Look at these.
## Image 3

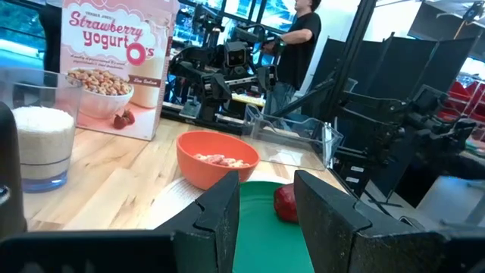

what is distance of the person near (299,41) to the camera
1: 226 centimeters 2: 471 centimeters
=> 1
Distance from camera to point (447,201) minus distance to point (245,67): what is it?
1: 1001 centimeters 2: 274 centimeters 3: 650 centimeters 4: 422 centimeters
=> 2
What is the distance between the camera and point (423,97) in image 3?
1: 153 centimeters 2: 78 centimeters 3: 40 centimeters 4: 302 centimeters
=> 2
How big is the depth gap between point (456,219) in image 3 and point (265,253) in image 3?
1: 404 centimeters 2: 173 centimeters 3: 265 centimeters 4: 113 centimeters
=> 3
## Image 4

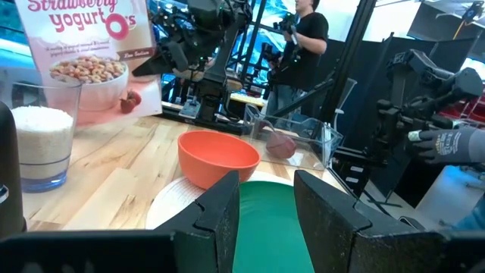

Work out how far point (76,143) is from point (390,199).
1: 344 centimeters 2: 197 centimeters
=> 1
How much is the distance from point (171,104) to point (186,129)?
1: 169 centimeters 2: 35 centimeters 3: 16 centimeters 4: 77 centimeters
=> 3
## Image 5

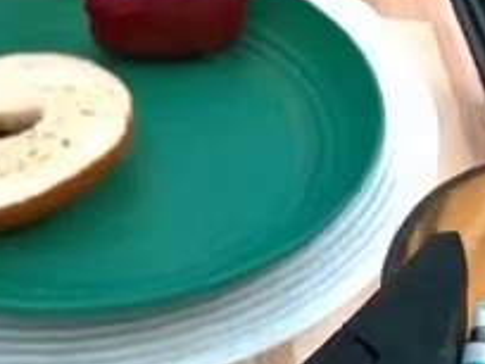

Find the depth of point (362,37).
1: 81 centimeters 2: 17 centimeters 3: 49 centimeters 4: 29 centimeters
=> 3
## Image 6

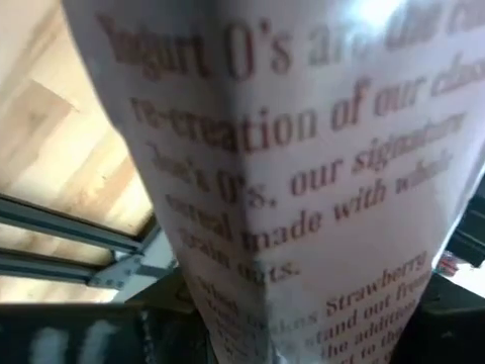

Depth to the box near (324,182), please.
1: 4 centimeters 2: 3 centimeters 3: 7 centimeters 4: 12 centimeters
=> 1
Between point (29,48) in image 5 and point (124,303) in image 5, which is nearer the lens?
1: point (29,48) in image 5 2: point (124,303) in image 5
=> 2
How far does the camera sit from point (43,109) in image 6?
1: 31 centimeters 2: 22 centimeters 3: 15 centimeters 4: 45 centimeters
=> 1
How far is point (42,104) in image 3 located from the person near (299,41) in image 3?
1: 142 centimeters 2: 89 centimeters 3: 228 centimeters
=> 3
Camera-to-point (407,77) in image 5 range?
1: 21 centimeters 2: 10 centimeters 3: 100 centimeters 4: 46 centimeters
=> 4
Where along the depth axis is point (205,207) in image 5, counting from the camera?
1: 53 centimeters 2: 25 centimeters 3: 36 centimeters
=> 3
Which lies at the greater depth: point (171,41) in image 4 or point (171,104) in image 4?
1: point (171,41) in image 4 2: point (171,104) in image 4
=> 2
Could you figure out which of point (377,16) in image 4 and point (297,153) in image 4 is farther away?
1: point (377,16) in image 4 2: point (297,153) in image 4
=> 1
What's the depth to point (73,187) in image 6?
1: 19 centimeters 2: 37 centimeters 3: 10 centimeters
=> 2
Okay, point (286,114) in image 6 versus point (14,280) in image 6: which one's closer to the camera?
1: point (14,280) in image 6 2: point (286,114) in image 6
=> 2
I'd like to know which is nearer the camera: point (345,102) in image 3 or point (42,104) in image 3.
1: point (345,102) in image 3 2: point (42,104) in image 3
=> 2
